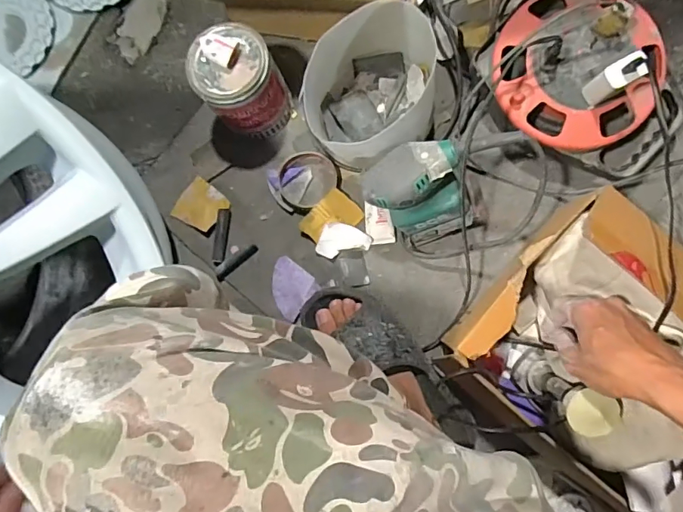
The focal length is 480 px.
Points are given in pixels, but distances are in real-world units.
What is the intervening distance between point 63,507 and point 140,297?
0.133m

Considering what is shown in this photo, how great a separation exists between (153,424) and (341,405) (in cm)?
11.5

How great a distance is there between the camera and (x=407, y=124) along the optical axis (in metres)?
0.547

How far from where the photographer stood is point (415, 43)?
0.585m

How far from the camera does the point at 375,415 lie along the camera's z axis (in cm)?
29.9

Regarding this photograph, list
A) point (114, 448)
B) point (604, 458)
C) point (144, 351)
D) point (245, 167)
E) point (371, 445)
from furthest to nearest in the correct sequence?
1. point (245, 167)
2. point (604, 458)
3. point (371, 445)
4. point (144, 351)
5. point (114, 448)

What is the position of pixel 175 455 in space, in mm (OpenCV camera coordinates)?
(-78, 94, 227)

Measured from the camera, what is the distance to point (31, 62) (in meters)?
0.750

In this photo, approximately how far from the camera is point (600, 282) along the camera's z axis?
484mm

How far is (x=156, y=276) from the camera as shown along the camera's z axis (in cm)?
36.6

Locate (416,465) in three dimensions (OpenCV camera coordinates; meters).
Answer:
(0.044, 0.122, 0.280)

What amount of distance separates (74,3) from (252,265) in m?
0.503

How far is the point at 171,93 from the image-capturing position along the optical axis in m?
0.741

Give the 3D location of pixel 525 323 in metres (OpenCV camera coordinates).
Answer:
(0.226, 0.083, 0.592)

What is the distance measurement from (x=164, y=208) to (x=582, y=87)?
594mm

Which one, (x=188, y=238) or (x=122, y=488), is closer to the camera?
(x=122, y=488)

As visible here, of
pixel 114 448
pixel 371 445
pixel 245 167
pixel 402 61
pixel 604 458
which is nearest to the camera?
pixel 114 448

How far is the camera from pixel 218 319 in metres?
0.306

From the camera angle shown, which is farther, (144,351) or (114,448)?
(144,351)

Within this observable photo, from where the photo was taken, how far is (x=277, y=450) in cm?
24.8

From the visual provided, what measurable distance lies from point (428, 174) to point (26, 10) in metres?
0.698

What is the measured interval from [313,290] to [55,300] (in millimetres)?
310

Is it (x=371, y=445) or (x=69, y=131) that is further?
(x=69, y=131)
